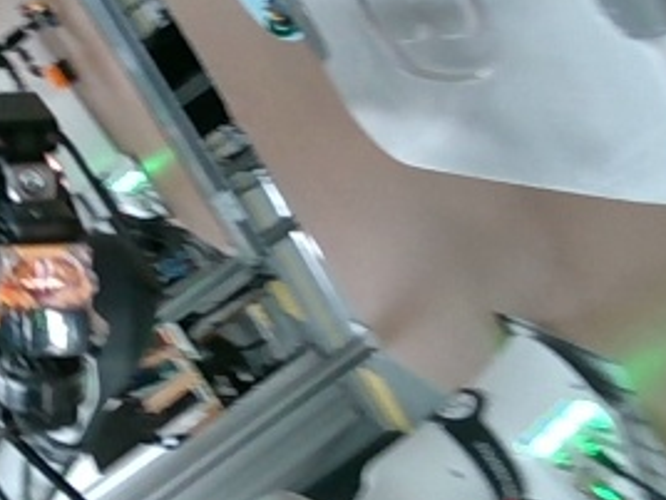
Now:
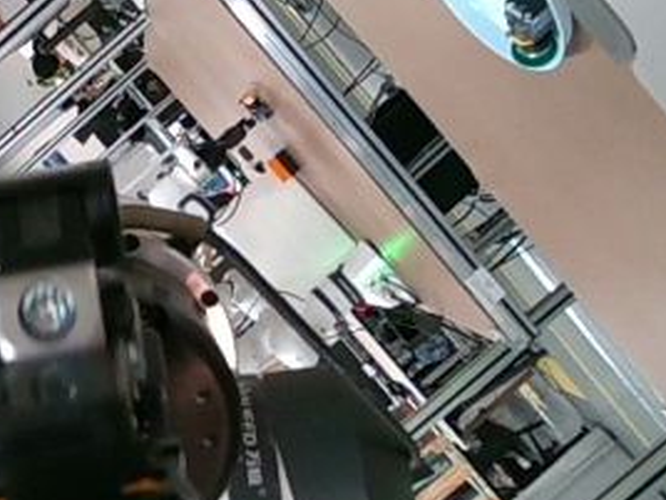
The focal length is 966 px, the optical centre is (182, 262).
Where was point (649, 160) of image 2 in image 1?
[354, 121]
